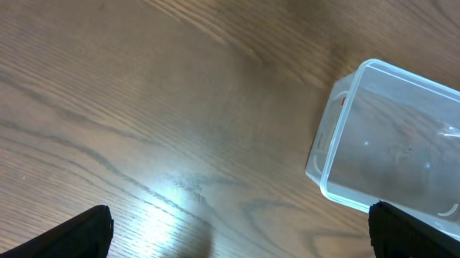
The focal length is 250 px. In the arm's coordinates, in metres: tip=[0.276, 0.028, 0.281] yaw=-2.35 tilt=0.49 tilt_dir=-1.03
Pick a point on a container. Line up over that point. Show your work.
Container: at (402, 152)
Going straight down, the gripper lands at: (222, 153)
Offset right in the picture ≈ 0.303 m
Offset up in the picture ≈ 0.001 m
Picture right, in the arm's axes = (cos(yaw), sin(yaw)) = (cos(-2.35), sin(-2.35)) = (-0.703, -0.711)
Picture up, in the arm's axes = (-sin(yaw), cos(yaw)) = (0.711, -0.703)
Move = offset right × picture right + offset up × picture up = 0.303 × (-0.703, -0.711) + 0.001 × (0.711, -0.703) = (-0.212, -0.216) m
Target = tip + move = (0.276, 0.028) + (-0.212, -0.216) = (0.064, -0.188) m
Length of the move = √((-0.212)² + (-0.216)²) = 0.303 m
Lined up before the move (within 0.02 m)? 0.303 ≥ 0.02, so no
